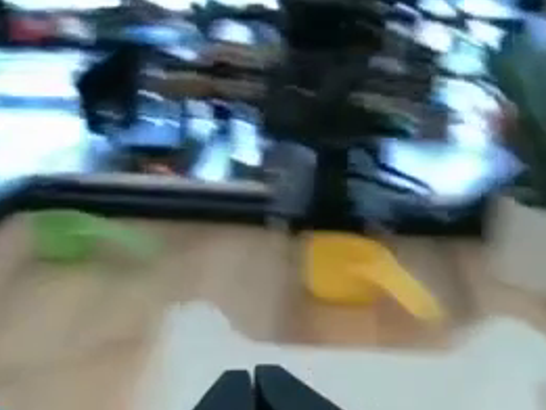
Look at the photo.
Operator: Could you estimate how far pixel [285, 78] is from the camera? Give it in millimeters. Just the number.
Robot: 630
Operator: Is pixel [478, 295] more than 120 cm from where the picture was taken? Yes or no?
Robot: no
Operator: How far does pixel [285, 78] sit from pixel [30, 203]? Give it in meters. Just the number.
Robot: 0.416
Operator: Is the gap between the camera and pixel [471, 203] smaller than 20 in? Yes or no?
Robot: no
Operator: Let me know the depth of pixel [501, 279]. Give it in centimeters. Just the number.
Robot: 71.2
